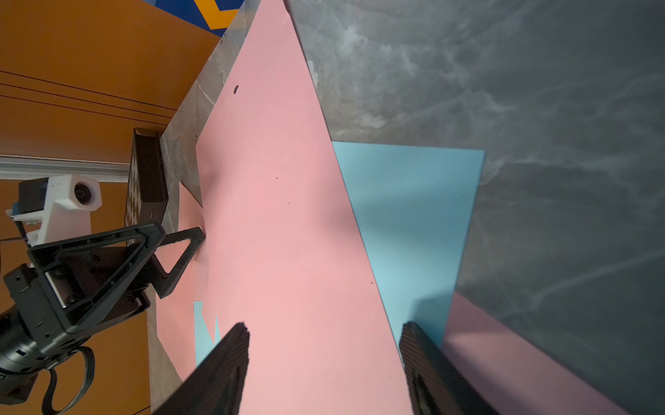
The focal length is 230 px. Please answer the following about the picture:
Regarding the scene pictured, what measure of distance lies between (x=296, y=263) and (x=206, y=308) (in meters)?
0.20

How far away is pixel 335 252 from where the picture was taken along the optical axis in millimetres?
128

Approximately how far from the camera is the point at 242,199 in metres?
0.21

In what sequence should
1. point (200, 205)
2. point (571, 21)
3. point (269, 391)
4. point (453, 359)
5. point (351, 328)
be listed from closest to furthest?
point (571, 21), point (453, 359), point (351, 328), point (269, 391), point (200, 205)

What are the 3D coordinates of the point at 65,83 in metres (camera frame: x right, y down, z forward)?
(-0.349, -0.150, 0.312)

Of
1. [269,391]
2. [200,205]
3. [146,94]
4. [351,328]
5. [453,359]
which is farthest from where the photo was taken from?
[146,94]

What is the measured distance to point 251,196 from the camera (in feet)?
0.64

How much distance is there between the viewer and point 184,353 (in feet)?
1.18

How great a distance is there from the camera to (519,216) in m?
0.07

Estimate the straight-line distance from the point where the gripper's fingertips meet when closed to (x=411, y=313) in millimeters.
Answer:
37

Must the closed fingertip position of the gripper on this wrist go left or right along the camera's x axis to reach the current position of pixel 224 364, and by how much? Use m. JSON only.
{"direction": "left", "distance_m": 0.032}

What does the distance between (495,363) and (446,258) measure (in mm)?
34

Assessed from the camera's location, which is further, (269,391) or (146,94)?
(146,94)

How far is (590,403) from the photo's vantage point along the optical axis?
63 millimetres

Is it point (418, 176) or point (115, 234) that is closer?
point (418, 176)

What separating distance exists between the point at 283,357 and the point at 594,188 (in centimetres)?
18.1

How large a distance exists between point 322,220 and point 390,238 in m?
0.04

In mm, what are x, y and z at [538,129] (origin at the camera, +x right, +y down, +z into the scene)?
(64, -20, 69)

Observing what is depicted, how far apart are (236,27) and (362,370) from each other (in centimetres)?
26.8

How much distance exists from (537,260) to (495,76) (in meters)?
0.06

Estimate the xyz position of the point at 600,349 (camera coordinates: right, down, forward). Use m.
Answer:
(0.073, 0.036, 0.062)

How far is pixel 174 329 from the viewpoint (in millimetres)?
405

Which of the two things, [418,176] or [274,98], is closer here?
[418,176]

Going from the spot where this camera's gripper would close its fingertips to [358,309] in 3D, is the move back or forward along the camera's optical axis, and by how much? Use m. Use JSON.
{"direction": "forward", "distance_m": 0.023}

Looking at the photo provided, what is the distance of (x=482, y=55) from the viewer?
0.260 feet

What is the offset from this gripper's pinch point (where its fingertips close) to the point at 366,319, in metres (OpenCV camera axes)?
(0.019, 0.003, 0.019)

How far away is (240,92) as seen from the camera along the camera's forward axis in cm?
20.8
